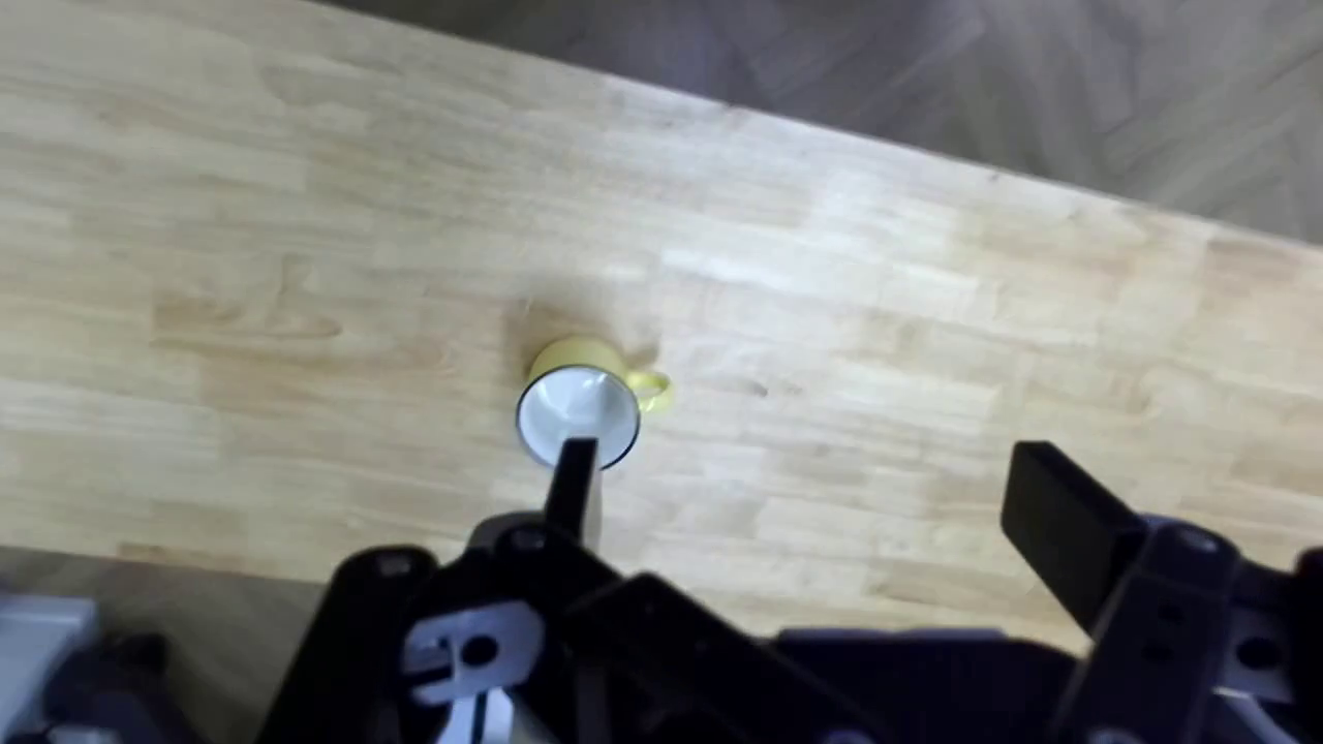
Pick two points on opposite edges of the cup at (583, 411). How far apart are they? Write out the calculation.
Real span ≈ 11.0 cm
Endpoints: (552, 466), (619, 351)
Span in the image = √((619 - 552)² + (466 - 351)²) = 133 px
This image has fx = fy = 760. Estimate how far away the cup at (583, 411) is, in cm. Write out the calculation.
Distance = focal length · real span / span in the image = 760 · 11.0 / 133 = 62.9 cm
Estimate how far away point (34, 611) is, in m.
1.489
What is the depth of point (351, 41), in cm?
54.9
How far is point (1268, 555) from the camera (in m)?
0.826
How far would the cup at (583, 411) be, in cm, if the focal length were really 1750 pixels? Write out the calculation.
Distance = focal length · real span / span in the image = 1750 · 11.0 / 133 = 144.7 cm
